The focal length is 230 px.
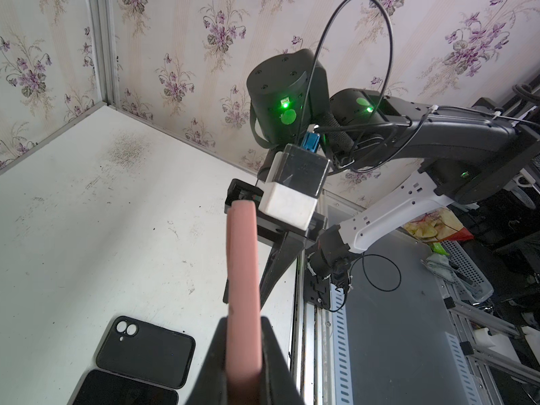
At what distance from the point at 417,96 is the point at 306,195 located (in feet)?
2.177

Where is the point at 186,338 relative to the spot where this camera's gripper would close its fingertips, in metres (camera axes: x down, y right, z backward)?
(0.188, -0.146, -0.319)

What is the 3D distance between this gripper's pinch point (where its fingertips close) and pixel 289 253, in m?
0.118

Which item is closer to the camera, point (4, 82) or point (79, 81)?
point (4, 82)

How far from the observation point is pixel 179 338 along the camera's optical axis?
40.7 centimetres

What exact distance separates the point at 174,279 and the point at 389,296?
599 mm

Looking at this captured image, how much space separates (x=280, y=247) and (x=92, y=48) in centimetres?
78.7

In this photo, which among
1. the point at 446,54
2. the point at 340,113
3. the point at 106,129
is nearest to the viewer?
the point at 340,113

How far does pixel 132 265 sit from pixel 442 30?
825 millimetres

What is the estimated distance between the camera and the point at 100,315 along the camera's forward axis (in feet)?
1.232

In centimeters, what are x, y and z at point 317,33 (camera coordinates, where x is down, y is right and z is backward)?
(-38.9, 11.4, -57.1)

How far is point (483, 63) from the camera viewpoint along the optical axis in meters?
0.577

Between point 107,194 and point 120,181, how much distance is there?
0.046 meters

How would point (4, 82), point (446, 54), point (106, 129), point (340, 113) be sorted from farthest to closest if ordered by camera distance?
point (106, 129) > point (446, 54) > point (4, 82) > point (340, 113)

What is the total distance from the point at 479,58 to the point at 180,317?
84.2 cm

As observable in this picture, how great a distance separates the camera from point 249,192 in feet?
0.718

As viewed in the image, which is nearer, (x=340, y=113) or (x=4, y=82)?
(x=340, y=113)

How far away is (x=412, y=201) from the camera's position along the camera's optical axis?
0.439 metres

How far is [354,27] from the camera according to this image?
55.7 centimetres

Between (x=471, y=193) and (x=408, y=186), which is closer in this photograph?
(x=471, y=193)

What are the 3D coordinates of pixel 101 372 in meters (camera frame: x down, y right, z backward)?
(0.250, -0.266, -0.332)

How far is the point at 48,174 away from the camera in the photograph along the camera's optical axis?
468 millimetres

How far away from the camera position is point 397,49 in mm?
577

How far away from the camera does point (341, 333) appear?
565mm

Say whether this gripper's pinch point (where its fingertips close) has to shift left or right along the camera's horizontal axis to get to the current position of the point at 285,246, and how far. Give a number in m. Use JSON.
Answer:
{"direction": "right", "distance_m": 0.024}

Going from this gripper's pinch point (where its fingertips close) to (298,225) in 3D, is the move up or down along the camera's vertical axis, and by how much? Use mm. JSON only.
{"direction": "up", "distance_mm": 36}

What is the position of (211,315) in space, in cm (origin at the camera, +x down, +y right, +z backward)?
(21.6, -12.2, -45.9)
